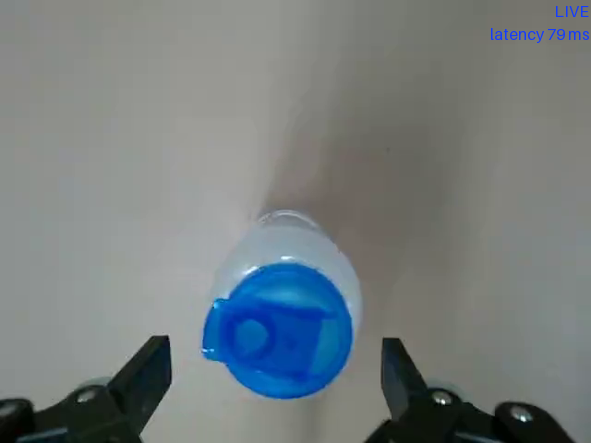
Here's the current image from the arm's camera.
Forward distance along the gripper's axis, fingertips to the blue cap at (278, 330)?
1.1 cm
